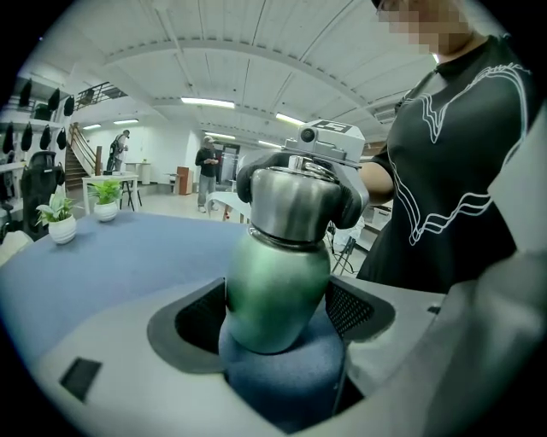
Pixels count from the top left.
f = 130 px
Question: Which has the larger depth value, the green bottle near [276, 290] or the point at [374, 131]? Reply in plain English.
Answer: The point at [374, 131], I'd say.

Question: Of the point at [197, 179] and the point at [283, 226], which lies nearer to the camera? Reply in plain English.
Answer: It looks like the point at [283, 226] is nearer.

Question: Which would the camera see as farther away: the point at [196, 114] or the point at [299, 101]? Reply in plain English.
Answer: The more distant is the point at [196, 114].

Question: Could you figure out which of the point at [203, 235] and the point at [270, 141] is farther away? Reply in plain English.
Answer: I think the point at [270, 141].

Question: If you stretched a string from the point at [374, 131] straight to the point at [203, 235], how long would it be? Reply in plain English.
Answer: Somewhere around 4.1 m.

